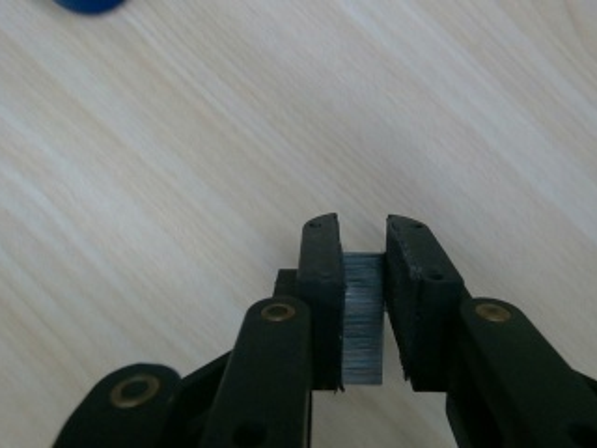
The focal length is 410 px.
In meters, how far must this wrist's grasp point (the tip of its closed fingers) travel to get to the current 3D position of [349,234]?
0.02

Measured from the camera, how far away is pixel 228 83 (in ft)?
0.44

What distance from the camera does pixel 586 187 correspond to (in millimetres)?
129

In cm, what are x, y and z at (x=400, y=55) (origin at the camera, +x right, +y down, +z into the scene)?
(3.4, -5.6, 13.3)

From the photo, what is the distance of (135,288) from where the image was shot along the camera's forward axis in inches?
5.17

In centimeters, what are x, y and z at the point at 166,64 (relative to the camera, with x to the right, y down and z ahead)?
(-4.2, -5.2, 13.5)

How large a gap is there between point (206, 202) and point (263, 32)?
0.194 ft

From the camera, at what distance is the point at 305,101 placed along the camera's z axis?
13.3 cm

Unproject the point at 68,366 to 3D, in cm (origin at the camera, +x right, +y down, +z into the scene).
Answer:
(-7.1, 4.4, 13.1)

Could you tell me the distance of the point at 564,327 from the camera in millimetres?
126

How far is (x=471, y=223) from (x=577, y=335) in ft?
0.17

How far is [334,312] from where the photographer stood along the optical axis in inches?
2.91

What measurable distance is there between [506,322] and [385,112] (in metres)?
0.09

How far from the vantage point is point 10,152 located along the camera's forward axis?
0.14 meters

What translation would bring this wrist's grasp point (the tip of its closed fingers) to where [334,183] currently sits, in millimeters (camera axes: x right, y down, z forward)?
(-5, -19, 20)

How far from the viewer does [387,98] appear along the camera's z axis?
0.13 metres

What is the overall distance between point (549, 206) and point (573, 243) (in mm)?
15

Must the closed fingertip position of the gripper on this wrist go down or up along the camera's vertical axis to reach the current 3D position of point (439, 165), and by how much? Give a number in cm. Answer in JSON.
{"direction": "up", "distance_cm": 2.6}

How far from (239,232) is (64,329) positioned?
0.06m

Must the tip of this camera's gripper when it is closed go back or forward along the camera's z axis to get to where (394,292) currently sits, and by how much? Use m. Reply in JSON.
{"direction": "back", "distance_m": 0.024}

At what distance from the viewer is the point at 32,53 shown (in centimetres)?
13.6
